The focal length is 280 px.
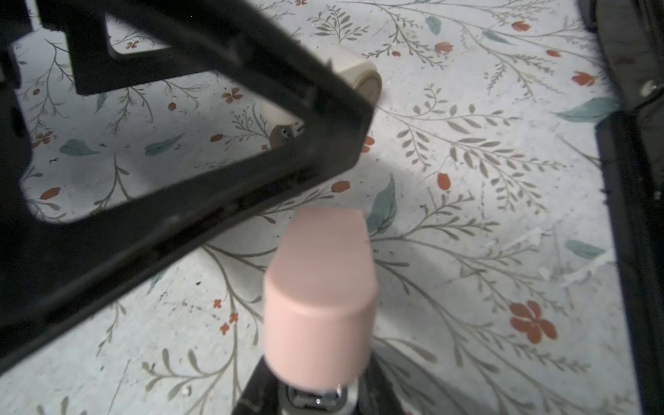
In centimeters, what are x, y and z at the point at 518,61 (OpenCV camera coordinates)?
(11.2, -8.3, 17.3)

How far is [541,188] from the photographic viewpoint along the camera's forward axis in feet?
0.422

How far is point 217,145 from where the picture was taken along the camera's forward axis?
0.160 metres

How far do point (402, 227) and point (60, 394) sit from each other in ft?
0.496

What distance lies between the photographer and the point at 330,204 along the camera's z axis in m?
0.134

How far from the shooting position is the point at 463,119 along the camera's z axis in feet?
0.504

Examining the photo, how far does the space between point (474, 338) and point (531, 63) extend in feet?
0.518

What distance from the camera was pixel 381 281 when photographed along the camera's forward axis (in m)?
0.113

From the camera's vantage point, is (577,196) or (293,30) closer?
(577,196)

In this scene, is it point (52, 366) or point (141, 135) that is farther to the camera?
point (141, 135)

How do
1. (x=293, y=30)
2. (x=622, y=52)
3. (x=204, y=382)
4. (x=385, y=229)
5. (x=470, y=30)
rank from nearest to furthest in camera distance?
(x=204, y=382), (x=385, y=229), (x=622, y=52), (x=470, y=30), (x=293, y=30)

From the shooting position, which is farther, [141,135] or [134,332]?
[141,135]

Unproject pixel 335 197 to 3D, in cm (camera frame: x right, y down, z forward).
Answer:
(0.1, -0.5, 13.6)

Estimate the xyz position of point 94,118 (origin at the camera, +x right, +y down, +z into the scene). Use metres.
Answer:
(-0.165, -0.058, 0.184)

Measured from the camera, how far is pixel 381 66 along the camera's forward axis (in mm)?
183

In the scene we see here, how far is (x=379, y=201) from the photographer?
132 millimetres

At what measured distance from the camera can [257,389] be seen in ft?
0.236

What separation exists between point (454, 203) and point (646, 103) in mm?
88

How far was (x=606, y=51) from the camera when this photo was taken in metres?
0.160

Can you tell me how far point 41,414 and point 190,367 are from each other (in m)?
0.058

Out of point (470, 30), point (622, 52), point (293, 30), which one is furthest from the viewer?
point (293, 30)

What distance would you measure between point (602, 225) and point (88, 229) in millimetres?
168

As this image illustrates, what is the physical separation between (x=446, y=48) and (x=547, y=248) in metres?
0.134
